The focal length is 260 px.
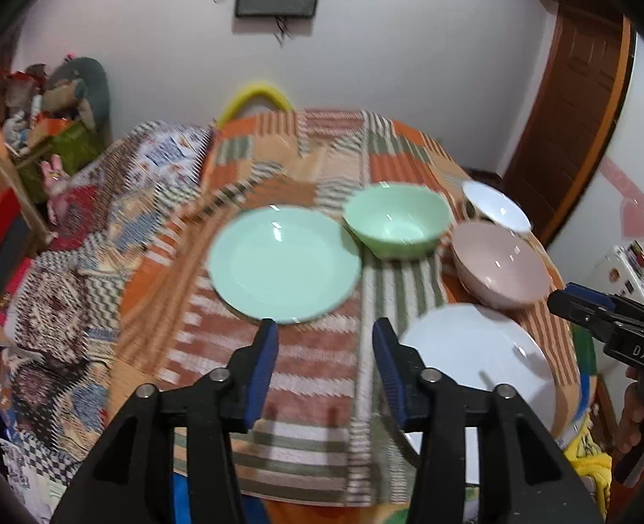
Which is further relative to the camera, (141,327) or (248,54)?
(248,54)

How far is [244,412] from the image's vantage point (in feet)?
0.207

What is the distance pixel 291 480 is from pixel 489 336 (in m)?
0.242

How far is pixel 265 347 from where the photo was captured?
95 millimetres

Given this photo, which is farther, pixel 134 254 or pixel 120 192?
pixel 120 192

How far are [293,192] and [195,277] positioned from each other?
22.4cm

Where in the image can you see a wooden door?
(569,110)

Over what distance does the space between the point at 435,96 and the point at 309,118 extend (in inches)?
48.41

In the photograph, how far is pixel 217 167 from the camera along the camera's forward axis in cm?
54.8

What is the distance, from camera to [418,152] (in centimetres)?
62.9

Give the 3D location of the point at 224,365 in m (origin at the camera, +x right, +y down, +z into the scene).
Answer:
(-0.095, 0.101, 0.229)

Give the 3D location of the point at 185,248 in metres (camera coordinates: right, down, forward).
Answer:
(-0.215, -0.021, 0.371)

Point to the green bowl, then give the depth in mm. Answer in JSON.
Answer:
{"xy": [396, 226], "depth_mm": 372}

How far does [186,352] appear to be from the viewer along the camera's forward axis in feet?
0.770

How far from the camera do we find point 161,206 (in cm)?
46.7

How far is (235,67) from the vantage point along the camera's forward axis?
1.021m

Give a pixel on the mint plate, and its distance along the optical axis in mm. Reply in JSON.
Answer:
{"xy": [283, 264], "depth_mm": 322}

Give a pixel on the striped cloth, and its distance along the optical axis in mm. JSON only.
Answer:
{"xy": [309, 358], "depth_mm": 242}

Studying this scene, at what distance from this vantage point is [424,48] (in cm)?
108.5

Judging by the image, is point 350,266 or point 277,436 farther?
point 350,266

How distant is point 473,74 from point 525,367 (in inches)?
75.93
